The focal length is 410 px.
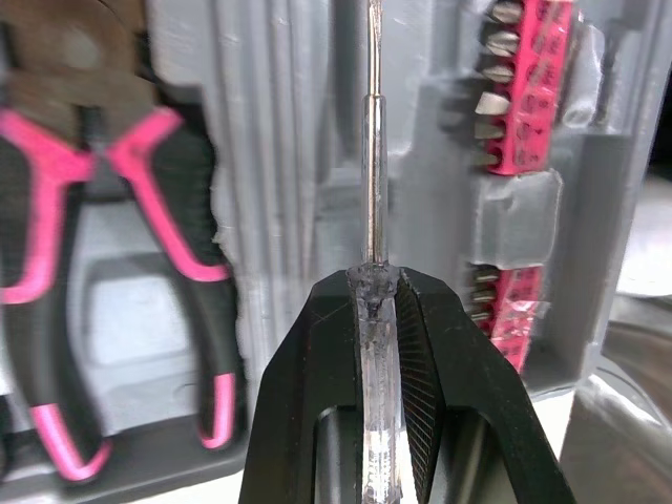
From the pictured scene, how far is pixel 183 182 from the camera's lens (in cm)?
10.2

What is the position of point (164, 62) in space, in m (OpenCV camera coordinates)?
(-0.040, -0.043, 0.093)

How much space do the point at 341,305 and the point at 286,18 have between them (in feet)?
0.225

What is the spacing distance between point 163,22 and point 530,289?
140mm

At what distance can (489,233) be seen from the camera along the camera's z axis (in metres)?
0.140

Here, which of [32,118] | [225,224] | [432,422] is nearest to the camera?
[432,422]

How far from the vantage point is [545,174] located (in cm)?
13.9

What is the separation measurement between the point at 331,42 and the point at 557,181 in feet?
0.287

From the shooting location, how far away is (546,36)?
119 millimetres

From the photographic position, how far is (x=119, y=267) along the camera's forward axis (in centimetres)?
10.7

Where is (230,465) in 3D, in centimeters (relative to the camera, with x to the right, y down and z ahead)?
(-3.5, 6.9, 13.3)

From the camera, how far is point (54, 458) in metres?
0.113

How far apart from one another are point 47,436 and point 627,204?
196 millimetres

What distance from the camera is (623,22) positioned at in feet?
0.420

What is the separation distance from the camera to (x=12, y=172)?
0.088 m

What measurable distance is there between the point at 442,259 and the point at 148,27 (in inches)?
4.19

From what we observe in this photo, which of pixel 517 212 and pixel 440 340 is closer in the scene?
pixel 440 340

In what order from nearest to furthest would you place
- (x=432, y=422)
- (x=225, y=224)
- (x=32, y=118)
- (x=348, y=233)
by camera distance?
(x=432, y=422) < (x=32, y=118) < (x=225, y=224) < (x=348, y=233)

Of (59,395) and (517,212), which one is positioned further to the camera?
(517,212)

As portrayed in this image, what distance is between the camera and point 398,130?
12.0 centimetres

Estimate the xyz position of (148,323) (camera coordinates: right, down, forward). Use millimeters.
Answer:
(-54, 20, 116)

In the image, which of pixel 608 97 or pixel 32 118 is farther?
pixel 608 97

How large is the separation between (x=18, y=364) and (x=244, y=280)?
0.059 metres
